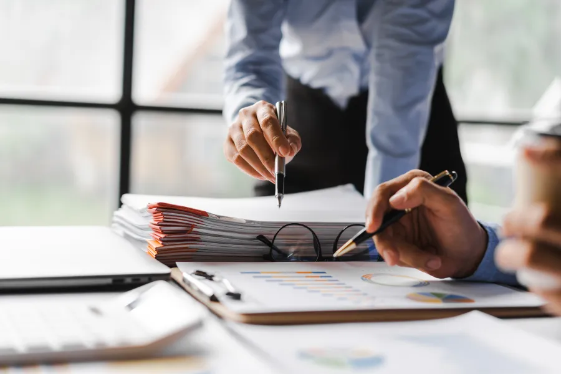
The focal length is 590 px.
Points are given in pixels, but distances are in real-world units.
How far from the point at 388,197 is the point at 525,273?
327 mm

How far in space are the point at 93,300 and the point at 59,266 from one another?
11cm

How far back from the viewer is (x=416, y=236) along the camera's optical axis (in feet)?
3.01

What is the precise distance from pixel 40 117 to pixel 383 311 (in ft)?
8.16

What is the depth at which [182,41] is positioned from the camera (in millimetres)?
2990

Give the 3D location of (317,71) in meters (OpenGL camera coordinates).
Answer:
(0.11, 0.33, -1.72)

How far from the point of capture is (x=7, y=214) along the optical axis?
112 inches

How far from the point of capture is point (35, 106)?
8.02 ft

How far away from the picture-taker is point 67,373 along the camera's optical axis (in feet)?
1.58

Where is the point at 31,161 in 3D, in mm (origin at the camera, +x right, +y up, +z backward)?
(-1225, 124, -2926)

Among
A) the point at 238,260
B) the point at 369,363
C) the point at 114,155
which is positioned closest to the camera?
the point at 369,363

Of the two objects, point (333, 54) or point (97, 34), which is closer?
point (333, 54)

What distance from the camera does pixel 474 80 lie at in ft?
12.5

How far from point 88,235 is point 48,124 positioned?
2.01 m

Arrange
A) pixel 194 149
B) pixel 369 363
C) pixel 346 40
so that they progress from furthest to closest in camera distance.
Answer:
pixel 194 149, pixel 346 40, pixel 369 363

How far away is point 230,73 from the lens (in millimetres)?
1671

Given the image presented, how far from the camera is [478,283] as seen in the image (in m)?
0.86

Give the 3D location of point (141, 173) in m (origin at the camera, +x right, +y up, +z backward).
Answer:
(-0.68, 0.07, -2.93)

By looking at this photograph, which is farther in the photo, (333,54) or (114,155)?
(114,155)

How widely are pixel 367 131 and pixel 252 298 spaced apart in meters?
1.11

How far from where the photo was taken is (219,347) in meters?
0.56

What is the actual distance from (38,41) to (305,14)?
1.60m

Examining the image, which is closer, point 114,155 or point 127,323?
point 127,323
